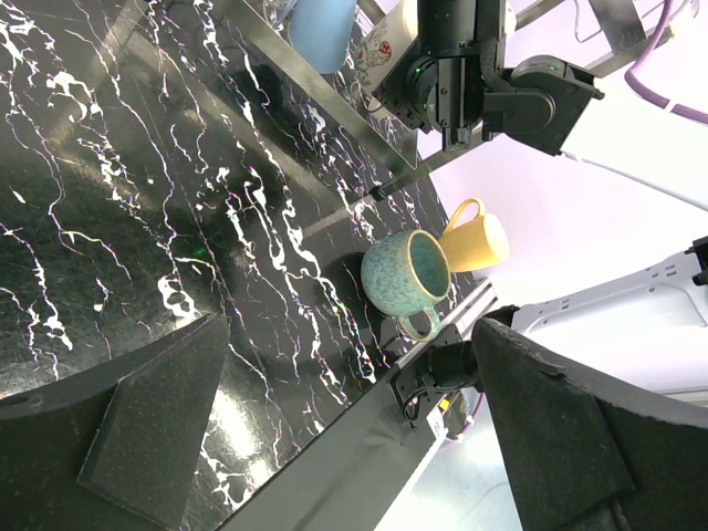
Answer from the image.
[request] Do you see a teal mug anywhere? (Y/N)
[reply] Y
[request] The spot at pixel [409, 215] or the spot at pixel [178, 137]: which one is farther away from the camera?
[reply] the spot at pixel [409, 215]
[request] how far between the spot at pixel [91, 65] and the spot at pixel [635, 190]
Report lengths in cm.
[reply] 75.6 cm
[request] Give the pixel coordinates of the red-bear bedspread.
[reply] No red-bear bedspread in view, so I can't say.
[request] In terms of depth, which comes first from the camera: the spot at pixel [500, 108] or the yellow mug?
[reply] the spot at pixel [500, 108]
